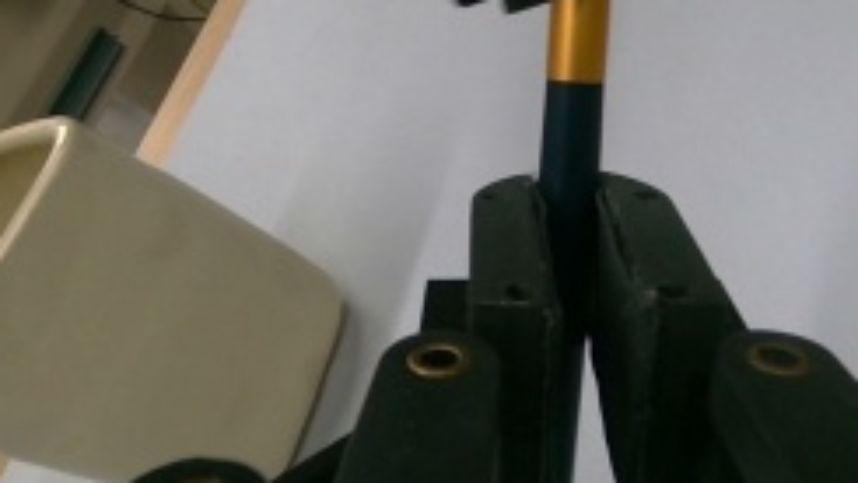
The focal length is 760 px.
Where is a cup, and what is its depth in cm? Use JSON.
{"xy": [75, 302], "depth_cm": 18.3}
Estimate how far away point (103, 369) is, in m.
0.188
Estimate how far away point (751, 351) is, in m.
0.070
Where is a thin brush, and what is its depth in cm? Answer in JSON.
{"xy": [576, 117], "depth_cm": 8.8}
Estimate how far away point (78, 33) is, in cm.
138.7
